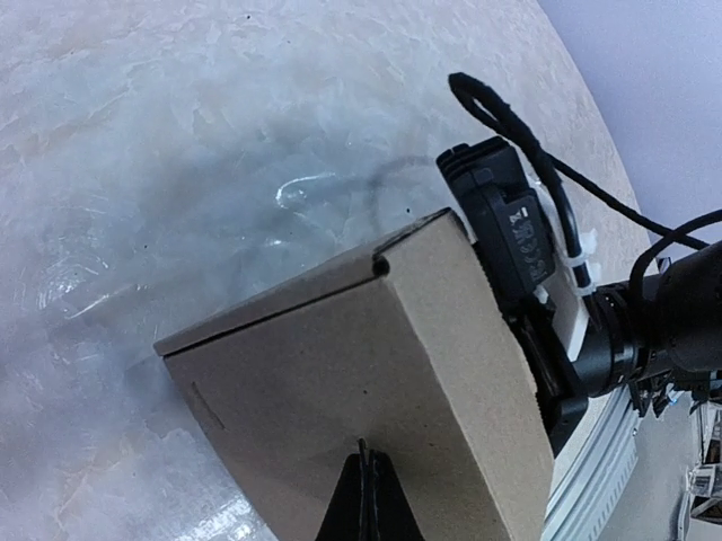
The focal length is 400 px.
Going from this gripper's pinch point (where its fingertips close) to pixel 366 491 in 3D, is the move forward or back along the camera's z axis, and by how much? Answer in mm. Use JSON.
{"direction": "back", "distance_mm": 20}

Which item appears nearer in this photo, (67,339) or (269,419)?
(269,419)

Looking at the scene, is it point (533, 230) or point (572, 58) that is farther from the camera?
point (572, 58)

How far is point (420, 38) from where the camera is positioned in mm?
281

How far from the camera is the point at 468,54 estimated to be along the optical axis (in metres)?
0.312

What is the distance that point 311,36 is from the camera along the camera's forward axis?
22.4 cm

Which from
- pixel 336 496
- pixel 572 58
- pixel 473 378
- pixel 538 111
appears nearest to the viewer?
pixel 336 496

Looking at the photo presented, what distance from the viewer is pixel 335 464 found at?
102 millimetres

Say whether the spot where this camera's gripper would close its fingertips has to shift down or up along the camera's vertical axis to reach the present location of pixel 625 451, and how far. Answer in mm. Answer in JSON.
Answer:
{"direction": "down", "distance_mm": 156}

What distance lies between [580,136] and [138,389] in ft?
1.604

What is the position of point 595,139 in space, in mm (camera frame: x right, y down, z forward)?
(302, -171, 437)

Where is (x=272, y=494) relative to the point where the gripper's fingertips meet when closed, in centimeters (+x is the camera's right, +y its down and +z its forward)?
(-3.3, 2.9, 3.1)

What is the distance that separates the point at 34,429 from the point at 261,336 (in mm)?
122

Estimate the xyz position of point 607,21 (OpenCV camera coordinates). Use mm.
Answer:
(376, -383, 445)

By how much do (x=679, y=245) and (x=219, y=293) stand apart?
0.672m

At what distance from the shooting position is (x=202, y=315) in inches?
6.55

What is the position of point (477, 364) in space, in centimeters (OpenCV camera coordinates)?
(3.0, 2.4, 9.8)

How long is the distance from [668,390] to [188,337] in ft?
1.983

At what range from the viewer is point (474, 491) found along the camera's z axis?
84 mm

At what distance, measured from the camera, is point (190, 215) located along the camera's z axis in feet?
0.559

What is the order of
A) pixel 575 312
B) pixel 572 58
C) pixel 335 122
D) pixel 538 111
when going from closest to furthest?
1. pixel 575 312
2. pixel 335 122
3. pixel 538 111
4. pixel 572 58

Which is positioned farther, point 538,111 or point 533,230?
point 538,111

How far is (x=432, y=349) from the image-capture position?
0.081m

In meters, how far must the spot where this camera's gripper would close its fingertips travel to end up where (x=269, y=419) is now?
0.032

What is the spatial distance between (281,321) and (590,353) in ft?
0.461

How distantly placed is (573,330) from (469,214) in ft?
0.229

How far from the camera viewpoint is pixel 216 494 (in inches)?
6.01
